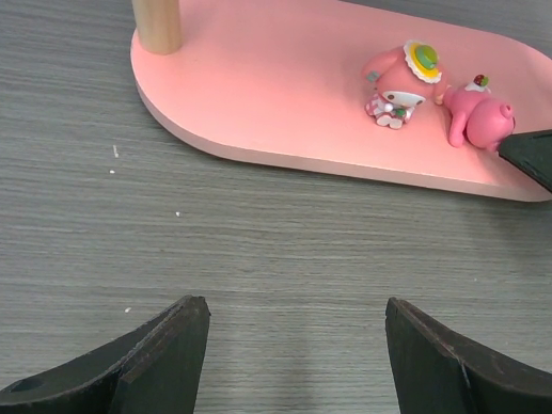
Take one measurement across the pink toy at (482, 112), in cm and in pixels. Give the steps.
Real size ~ 4.0 cm
Edge pixels: (453, 117), (511, 109)
Size in pixels = sqrt((511 - 453)**2 + (117 - 109)**2) = 59 px
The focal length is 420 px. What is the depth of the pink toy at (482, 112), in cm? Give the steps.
Depth = focal length * real size / size in pixels = 420 * 4.0 / 59 = 28.5 cm
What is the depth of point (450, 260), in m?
0.310
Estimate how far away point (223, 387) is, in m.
0.244
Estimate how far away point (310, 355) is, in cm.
26.1
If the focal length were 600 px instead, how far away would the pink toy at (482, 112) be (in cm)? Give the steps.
Depth = focal length * real size / size in pixels = 600 * 4.0 / 59 = 40.7 cm
